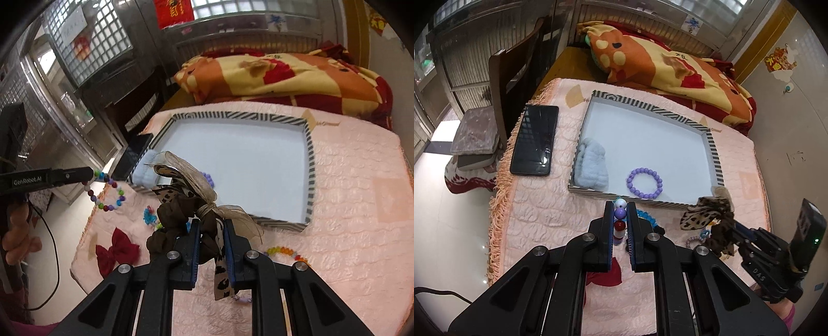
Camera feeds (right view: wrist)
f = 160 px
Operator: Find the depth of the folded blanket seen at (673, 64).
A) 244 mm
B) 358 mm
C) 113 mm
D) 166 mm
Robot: B)
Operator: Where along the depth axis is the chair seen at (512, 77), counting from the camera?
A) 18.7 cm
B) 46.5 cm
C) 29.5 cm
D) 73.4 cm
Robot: C)
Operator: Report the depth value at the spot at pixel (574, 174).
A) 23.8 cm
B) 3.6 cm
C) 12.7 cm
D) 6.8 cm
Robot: A)
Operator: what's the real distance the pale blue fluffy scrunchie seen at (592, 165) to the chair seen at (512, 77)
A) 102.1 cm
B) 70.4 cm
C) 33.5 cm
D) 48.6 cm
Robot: C)
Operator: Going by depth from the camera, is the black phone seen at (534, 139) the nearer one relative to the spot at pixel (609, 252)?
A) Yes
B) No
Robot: B)
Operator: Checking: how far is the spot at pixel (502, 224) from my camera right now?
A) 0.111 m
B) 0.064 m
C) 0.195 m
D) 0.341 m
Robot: C)
